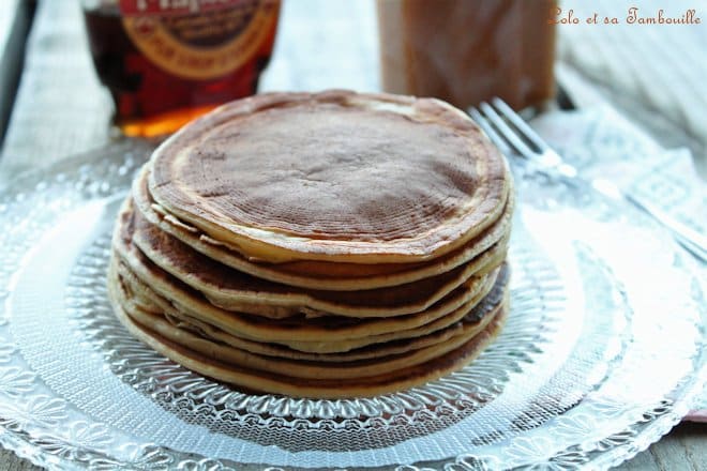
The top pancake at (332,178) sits 45 cm from the camera.
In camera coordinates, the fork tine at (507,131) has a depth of 58 cm.
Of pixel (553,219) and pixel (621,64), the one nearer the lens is pixel (553,219).
